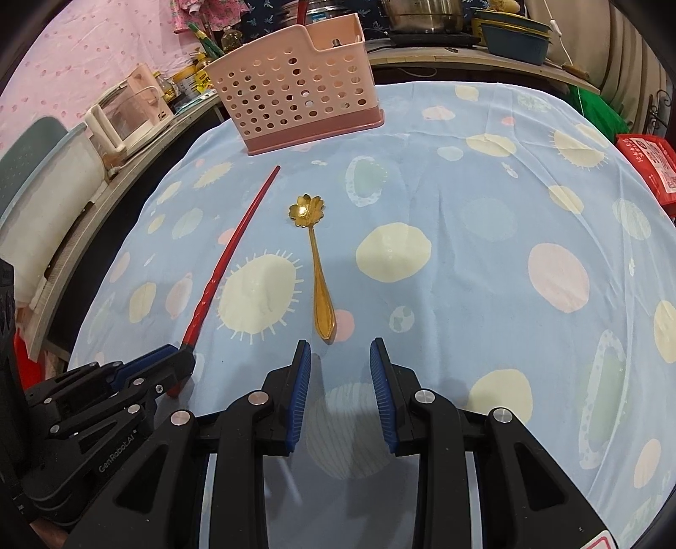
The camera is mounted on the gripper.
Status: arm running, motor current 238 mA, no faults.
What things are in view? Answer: A spoon, a red stick, a pink basket, a patterned tablecloth, metal pots and black gripper arms are in view.
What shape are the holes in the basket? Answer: Round
Ranking the surface at (434,402) and the gold spoon near (319,270) by distance from the camera, which comes out farther? Answer: gold spoon near (319,270)
Tell me: the surface at (181,300) or the surface at (442,384), which is nearer the camera? Answer: surface at (442,384)
hey which is further back, the surface at (371,271) or the surface at (346,85) Answer: surface at (346,85)
how about the surface at (275,157), is it farther than 8 inches from the camera
(yes/no) Answer: yes
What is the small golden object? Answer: A spoon
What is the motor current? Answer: 238 mA
